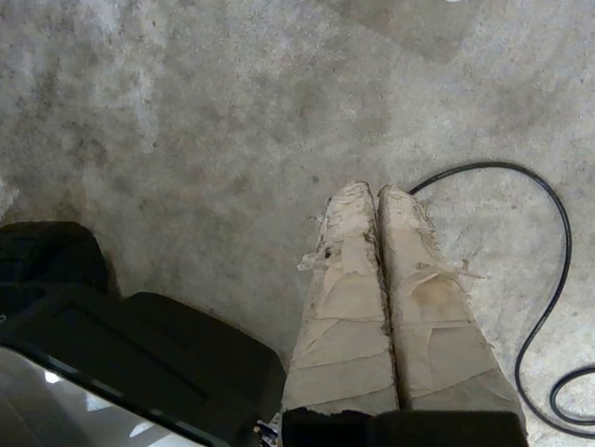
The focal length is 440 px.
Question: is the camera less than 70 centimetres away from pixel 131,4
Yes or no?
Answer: Yes.

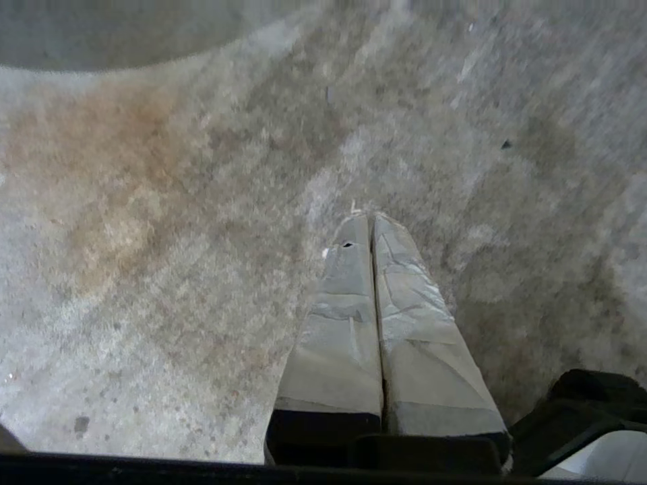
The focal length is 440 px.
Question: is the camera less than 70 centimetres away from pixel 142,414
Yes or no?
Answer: Yes.

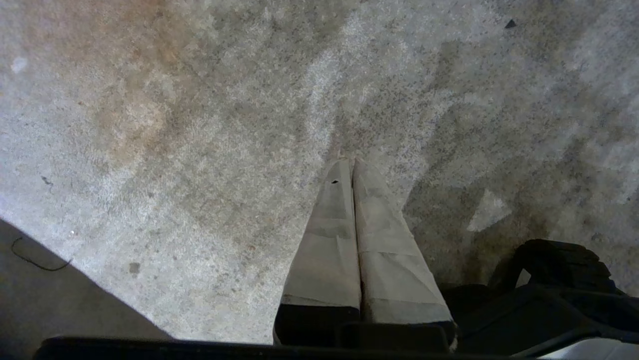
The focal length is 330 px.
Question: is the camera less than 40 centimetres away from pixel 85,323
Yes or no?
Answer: No.

